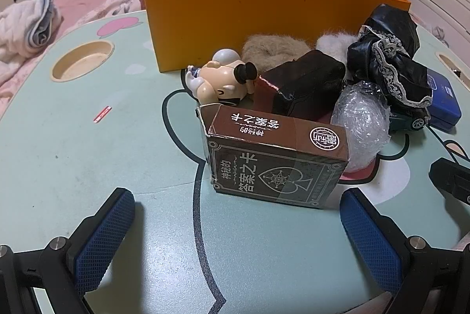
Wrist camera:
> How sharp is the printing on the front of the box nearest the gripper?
Fairly sharp and readable
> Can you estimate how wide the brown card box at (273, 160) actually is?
5.6 centimeters
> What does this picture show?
A gripper reaches toward a brown card box with a spade design on a pale green table, with a small figurine, a clear plastic-wrapped item and other odds and ends behind it.
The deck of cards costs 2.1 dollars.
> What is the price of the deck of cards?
The deck of cards costs 2.1 dollars.
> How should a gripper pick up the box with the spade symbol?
Grip it gently on opposite sides so the cardboard isn't crushed.
